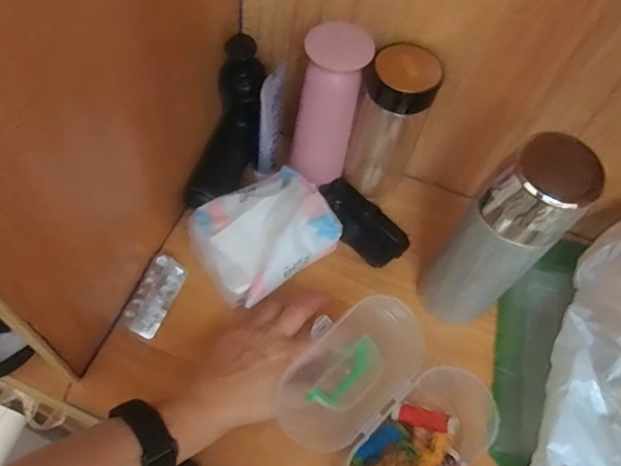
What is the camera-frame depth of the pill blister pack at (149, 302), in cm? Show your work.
Opposite edges: (174, 259), (133, 335)
Actual size parallel to the image plane ≈ 8.7 cm
Size in pixels = √((174 - 133)² + (335 - 259)²) = 86 px
Focal length ≈ 520 px
Depth = focal length · actual size / size in pixels = 520 · 8.7 / 86 = 52.6 cm
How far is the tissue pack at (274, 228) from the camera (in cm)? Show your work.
Opposite edges: (207, 272), (321, 194)
Actual size parallel to the image plane ≈ 13.7 cm
Size in pixels = √((321 - 207)² + (272 - 194)²) = 138 px
Depth = focal length · actual size / size in pixels = 520 · 13.7 / 138 = 51.6 cm
